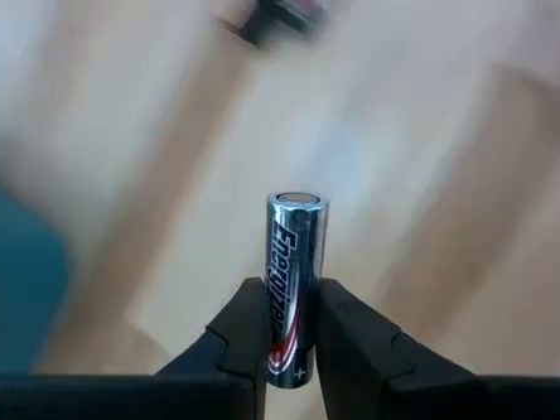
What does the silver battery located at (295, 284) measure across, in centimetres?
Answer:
Maybe 1.1cm.
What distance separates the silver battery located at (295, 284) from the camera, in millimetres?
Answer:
Its depth is about 93mm.
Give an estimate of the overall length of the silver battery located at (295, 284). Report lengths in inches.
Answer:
It measures roughly 1.9in.
